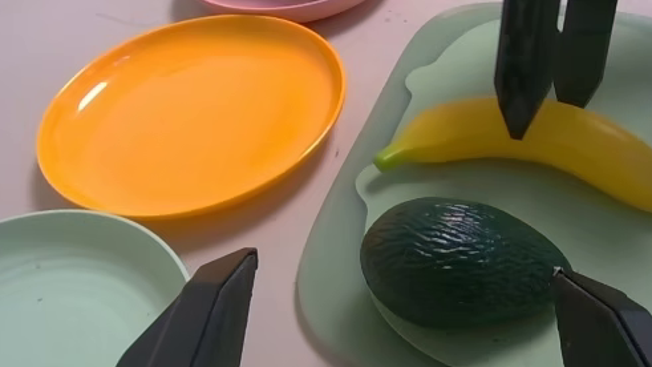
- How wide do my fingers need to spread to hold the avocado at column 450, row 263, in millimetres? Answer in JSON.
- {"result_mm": 52}
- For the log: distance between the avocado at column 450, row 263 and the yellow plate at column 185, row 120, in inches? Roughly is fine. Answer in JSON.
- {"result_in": 10}
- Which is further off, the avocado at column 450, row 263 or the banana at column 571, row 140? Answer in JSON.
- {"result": "banana"}
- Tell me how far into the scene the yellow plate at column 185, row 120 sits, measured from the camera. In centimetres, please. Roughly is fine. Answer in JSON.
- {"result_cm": 36}
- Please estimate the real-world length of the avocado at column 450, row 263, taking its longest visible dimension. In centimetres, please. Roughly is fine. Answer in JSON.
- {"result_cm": 9}
